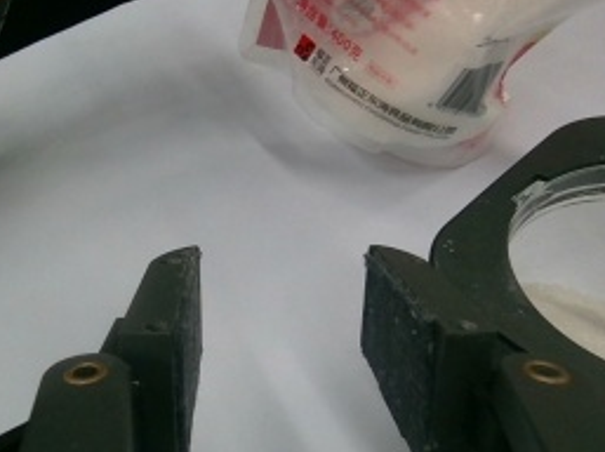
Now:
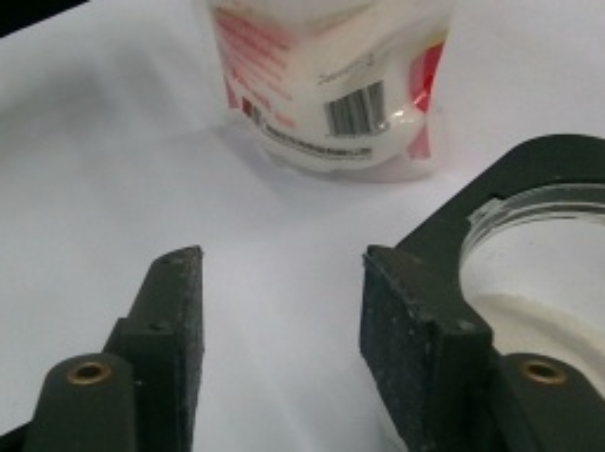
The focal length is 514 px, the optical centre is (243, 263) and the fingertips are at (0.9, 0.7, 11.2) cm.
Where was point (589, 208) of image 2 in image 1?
out of view
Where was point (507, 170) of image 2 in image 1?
[550, 152]
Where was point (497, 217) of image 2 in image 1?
[543, 199]
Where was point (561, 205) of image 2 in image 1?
out of view
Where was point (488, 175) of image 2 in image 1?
[532, 156]
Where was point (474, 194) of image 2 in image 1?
[518, 175]
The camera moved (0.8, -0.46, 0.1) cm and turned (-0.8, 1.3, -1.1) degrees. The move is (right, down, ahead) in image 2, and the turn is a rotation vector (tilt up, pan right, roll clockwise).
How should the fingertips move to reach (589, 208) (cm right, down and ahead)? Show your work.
Same point in image 1: out of view, so can't triangulate
Estimated depth ≈ 11.8 cm
Right of the camera = (x - centre x) × depth / focal length = (589 - 243) × 11.8 / 514 = 7.9 cm
Down from the camera = (y - centre y) × depth / focal length = (208 - 263) × 11.8 / 514 = -1.3 cm
Offset = (right, down, depth) - fingertips = (7.9, -1.3, 11.8) - (0.9, 0.7, 11.2) = (7.0, -2.0, 0.6) cm
Between the fingers? no
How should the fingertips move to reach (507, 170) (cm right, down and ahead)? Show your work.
Same point in image 1: (550, 152)
Lens distortion: small
Corrected for the turn = (550, 152) rotated by (0.8, -1.3, 1.1) degrees = (537, 152)
Parallax in x = 537 - 507 = 30 px
Pixels from centre = 537 - 243 = 294 px
Depth = (focal length × move right - pixels from centre × move ahead) / parallax = (514 × 0.8 - 294 × 0.1) / 30 = (411.2 - 29.4) / 30 = 381.8 / 30 = 12.7 cm
Right of the camera = (x - centre x) × depth / focal length = (507 - 243) × 12.7 / 514 = 6.5 cm
Down from the camera = (y - centre y) × depth / focal length = (170 - 263) × 12.7 / 514 = -2.3 cm
Offset = (right, down, depth) - fingertips = (6.5, -2.3, 12.7) - (0.9, 0.7, 11.2) = (5.6, -3.0, 1.5) cm
Between the fingers? no
